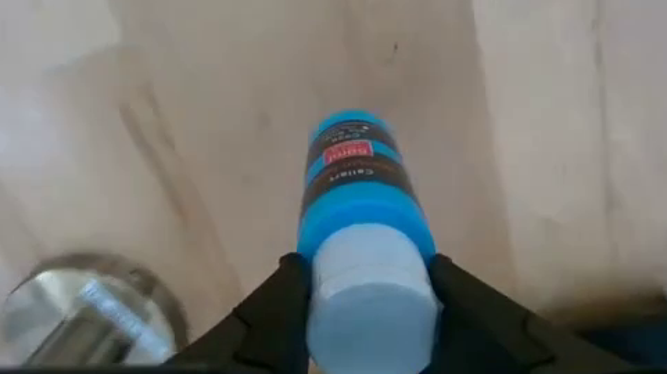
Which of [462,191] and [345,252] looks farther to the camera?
[462,191]

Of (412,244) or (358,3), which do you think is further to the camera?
(358,3)

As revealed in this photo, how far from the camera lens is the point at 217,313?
0.251 m

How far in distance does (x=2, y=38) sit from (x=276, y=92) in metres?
0.123

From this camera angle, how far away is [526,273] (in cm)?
22.9

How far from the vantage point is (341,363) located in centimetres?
9.0

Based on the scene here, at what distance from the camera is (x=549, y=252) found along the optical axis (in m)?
0.224

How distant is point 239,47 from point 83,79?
0.074m

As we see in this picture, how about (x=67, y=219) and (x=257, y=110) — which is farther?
(x=67, y=219)

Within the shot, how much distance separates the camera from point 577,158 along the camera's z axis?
0.671 ft

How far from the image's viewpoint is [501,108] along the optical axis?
0.647 ft

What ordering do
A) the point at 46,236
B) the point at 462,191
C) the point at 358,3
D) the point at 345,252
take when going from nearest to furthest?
the point at 345,252, the point at 358,3, the point at 462,191, the point at 46,236

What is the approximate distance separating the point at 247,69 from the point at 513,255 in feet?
0.514

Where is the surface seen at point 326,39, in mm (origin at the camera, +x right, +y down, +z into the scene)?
(-3, -62, 190)

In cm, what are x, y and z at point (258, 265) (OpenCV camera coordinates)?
(-4.0, 4.1, 23.6)

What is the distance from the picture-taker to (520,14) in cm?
18.2

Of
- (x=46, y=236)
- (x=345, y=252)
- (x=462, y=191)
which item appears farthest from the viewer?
(x=46, y=236)

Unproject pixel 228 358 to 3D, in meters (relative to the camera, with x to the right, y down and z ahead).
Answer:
(-0.014, 0.023, 0.059)

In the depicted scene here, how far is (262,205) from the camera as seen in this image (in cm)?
22.2

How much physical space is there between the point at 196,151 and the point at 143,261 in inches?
2.86

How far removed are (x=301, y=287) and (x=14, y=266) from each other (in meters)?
0.237

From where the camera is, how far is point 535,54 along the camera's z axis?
0.616 ft

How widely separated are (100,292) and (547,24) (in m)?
0.243
